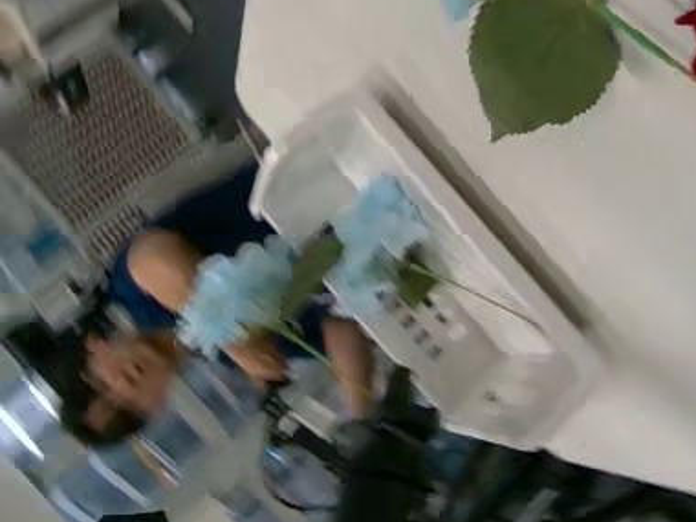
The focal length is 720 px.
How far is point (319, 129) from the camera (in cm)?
69.0
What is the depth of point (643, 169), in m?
0.467
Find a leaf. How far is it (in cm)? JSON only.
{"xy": [541, 48], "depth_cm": 39.8}
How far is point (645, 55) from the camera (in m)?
0.403
